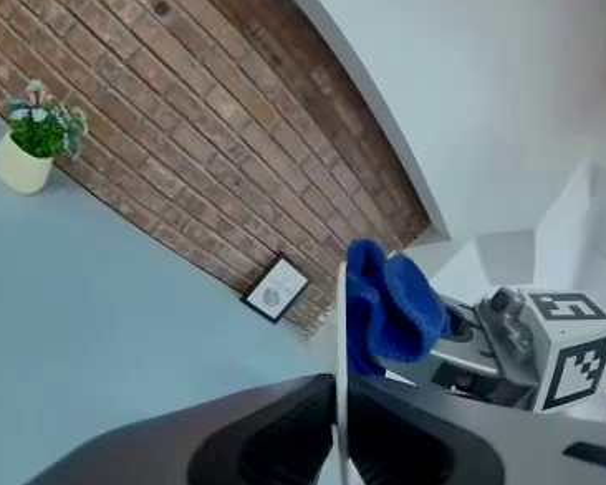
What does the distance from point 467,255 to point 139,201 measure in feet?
3.504

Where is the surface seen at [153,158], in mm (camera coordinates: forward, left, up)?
(567, 371, 208)

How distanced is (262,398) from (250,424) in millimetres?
19

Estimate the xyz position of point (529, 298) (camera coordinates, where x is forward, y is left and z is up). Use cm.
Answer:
(15.2, -18.1, -4.5)

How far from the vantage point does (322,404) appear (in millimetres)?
93

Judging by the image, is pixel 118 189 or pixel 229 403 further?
pixel 118 189

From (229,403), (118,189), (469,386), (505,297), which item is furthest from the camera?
(118,189)

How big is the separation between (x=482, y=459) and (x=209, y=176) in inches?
27.40

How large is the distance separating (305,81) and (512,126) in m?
0.734

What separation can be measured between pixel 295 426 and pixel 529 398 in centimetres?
16.0

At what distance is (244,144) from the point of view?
0.623 m

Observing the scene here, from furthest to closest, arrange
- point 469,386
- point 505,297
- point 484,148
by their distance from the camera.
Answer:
1. point 484,148
2. point 505,297
3. point 469,386

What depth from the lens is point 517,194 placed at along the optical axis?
2.325 ft

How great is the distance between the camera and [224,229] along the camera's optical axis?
708 mm

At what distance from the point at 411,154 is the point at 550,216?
57.1cm

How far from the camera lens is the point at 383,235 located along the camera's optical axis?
89.9cm

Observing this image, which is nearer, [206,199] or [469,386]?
[469,386]

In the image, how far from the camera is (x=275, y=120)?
0.615m

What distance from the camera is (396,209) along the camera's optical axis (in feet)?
2.821

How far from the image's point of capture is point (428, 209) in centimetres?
82.3

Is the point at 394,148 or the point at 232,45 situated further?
the point at 394,148

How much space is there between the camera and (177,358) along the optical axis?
42.4 cm

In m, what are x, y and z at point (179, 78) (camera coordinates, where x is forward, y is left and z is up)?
(0.505, 0.293, 0.379)
